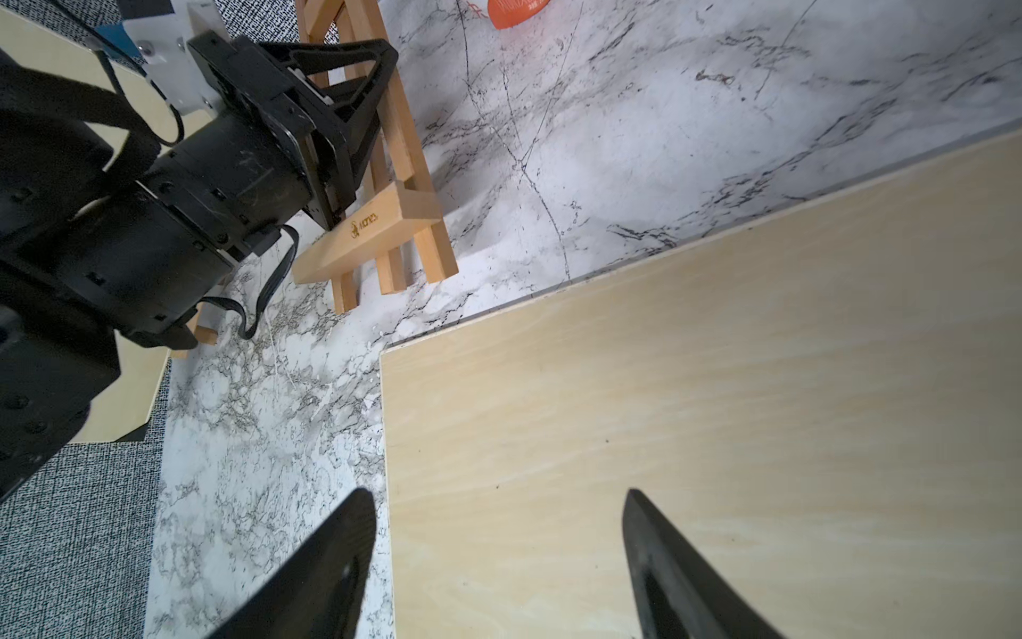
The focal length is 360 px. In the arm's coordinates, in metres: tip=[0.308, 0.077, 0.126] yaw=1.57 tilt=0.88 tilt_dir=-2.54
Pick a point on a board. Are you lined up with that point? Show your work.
Board: pixel (782, 376)
Where the gripper would land, going straight down: (623, 458)
Gap right in the image ≈ 0.070 m
Gap up in the image ≈ 0.037 m
Image right, in the arm's axes = (cos(yaw), sin(yaw)) = (cos(1.57), sin(1.57)) = (0.001, 1.000)
Image up, in the arm's axes = (-sin(yaw), cos(yaw)) = (-1.000, 0.001)
Move = gap right * image right + gap up * image up = 0.070 * (0.001, 1.000) + 0.037 * (-1.000, 0.001) = (-0.037, 0.070) m
Target = tip + move = (0.308, 0.077) + (-0.037, 0.070) = (0.271, 0.147) m
Distance to move = sqrt((-0.037)^2 + 0.070^2) = 0.079 m
Lined up (within 0.02 m)? 0.079 >= 0.02, so no
